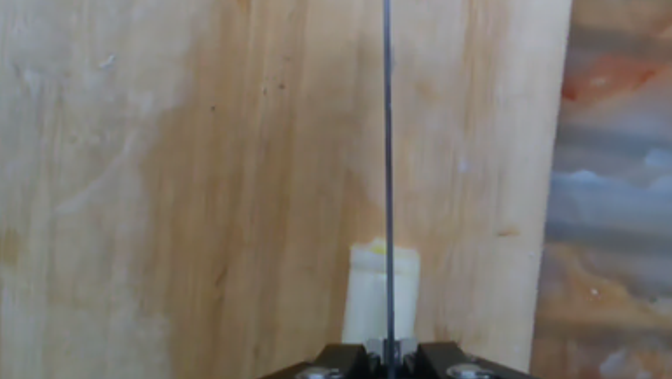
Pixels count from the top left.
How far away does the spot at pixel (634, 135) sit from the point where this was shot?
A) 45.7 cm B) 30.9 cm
B)
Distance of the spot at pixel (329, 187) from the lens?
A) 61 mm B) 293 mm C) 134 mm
B)
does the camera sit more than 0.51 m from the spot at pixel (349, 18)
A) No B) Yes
A)
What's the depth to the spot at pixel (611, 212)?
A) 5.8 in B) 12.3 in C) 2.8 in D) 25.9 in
B)
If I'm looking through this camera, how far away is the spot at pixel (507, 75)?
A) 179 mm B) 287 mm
B)
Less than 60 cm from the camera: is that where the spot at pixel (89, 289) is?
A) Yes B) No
A)
